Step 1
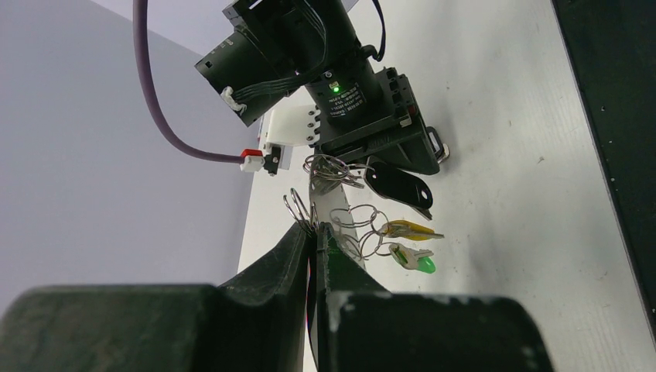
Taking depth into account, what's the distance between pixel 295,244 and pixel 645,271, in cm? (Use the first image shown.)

23.2

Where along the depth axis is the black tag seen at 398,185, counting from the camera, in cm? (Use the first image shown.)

18.7

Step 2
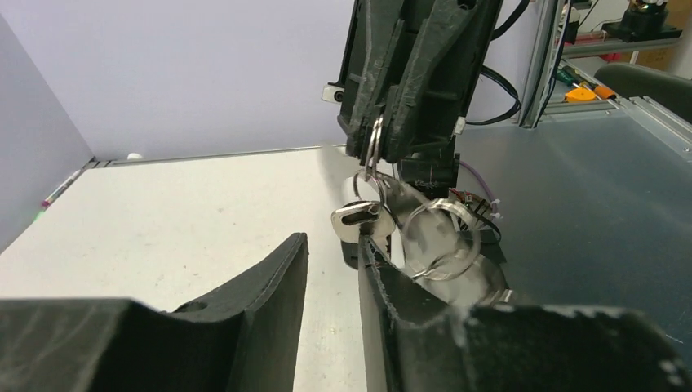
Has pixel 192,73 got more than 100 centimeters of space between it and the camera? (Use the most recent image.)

no

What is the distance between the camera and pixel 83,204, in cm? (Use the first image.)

65.7

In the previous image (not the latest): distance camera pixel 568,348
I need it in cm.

22.6

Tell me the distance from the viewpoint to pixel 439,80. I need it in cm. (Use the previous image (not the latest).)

40.7

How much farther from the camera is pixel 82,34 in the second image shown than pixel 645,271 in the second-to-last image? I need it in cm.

50.2

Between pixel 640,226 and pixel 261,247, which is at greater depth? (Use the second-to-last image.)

pixel 261,247

